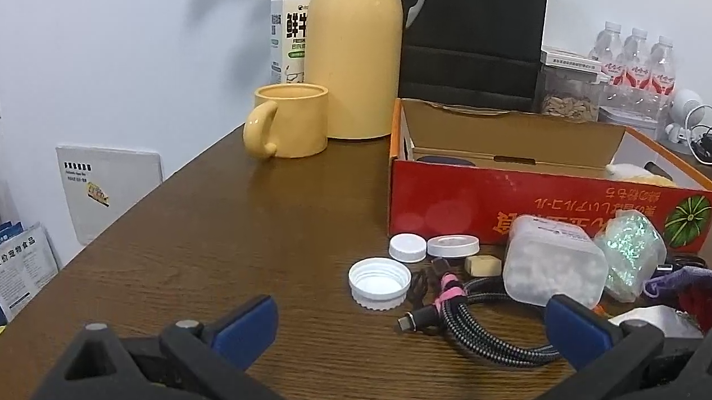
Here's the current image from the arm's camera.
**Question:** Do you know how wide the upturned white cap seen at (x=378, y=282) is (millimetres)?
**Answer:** Around 41 millimetres across.

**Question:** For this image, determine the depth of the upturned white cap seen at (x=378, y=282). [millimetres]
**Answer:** About 269 millimetres from the camera.

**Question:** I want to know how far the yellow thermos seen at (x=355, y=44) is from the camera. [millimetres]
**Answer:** Roughly 525 millimetres.

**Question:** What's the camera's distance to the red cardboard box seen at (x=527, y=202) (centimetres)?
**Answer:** Depth: 33.1 centimetres.

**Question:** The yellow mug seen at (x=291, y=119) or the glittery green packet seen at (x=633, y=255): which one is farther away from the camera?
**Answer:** That's the yellow mug.

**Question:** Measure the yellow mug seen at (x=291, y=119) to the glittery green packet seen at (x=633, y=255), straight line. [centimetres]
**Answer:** approx 39.2 centimetres

